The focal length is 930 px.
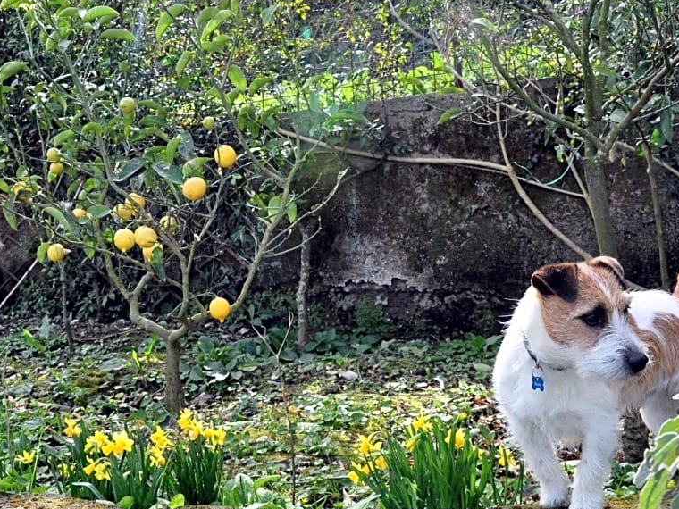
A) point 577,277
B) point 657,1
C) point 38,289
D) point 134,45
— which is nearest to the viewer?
point 577,277

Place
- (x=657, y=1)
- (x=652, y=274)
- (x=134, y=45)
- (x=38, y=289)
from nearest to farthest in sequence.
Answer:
(x=657, y=1), (x=134, y=45), (x=652, y=274), (x=38, y=289)

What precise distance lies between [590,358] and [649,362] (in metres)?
0.19

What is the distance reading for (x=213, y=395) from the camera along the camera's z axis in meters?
5.44

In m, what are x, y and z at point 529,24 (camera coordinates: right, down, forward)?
(1.18, -1.43, 5.75)

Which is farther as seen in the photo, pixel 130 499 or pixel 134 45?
pixel 134 45

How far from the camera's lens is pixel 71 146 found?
4.38 metres

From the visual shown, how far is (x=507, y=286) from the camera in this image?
6.49 metres

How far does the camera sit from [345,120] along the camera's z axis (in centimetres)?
629

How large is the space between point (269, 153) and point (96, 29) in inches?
65.0

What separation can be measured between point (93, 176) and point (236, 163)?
2.14m

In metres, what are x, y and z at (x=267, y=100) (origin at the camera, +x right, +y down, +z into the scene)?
(-0.54, -1.16, 6.97)

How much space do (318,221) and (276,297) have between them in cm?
78

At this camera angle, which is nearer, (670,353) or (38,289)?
(670,353)

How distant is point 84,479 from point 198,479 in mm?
440

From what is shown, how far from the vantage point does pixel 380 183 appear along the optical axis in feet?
22.3

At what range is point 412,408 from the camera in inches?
193

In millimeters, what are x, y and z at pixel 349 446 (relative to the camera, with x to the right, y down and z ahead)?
(48, 902, 4386)

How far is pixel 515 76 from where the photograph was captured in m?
4.99

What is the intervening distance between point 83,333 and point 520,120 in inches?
143

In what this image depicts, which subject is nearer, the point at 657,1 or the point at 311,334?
the point at 657,1

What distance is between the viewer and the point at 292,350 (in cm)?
635

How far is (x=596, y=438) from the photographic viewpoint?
314 cm
